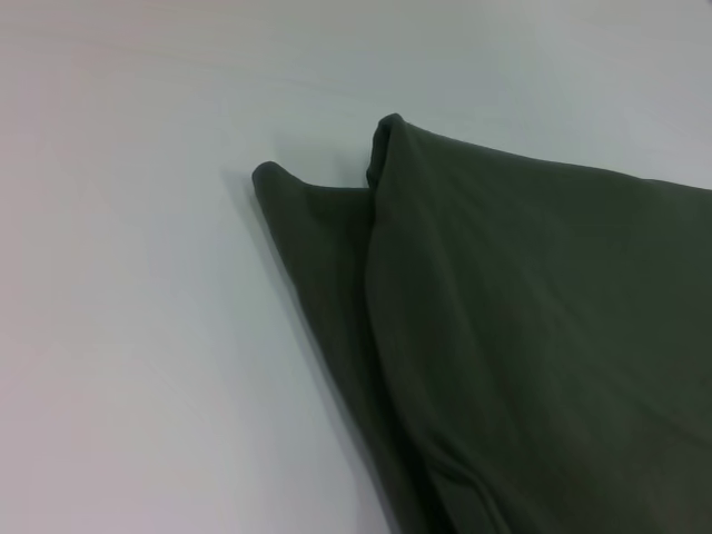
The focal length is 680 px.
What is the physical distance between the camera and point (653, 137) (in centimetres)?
53.0

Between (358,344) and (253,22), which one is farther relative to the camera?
(253,22)

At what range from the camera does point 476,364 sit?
25.3 cm

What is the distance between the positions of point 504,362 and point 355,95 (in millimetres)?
200

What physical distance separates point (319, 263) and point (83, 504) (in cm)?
12.8

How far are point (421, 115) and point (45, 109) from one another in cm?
21.2

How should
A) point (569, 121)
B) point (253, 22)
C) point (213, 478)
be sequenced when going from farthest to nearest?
point (569, 121)
point (253, 22)
point (213, 478)

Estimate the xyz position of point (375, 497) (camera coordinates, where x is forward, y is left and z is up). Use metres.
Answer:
(0.215, -0.009, -0.072)

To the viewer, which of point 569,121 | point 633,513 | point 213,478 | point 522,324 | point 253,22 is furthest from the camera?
point 569,121

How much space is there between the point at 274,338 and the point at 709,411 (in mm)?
198

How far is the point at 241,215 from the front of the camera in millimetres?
283

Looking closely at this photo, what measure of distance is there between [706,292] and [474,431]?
215 millimetres

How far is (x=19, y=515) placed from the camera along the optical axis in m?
0.173

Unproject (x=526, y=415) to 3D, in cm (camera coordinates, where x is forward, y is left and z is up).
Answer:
(24.4, -6.4, -5.2)

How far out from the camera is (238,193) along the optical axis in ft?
0.958

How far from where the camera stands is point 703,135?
1.905ft

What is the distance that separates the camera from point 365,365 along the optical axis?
9.79 inches

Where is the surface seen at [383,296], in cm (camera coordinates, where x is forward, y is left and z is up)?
(26.7, -1.4, -1.0)

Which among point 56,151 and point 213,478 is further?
point 56,151

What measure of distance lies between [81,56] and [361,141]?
0.140m

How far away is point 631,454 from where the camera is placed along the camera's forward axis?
0.257 metres

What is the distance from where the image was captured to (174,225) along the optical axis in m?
0.264

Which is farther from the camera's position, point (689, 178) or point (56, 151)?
point (689, 178)
